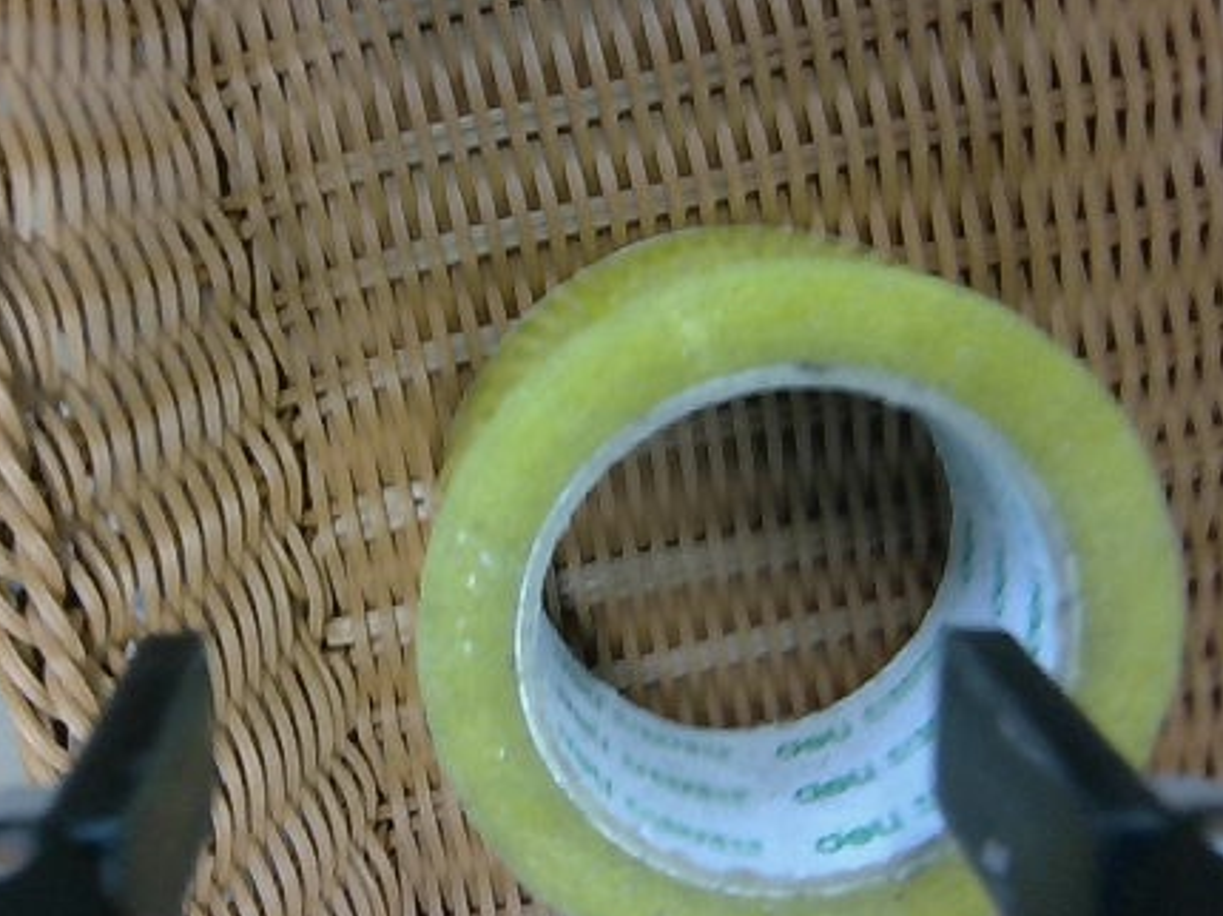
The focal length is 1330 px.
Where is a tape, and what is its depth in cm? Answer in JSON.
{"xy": [769, 851], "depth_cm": 20.7}
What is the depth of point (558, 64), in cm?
22.6
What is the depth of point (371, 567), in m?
0.244
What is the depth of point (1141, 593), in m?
0.186
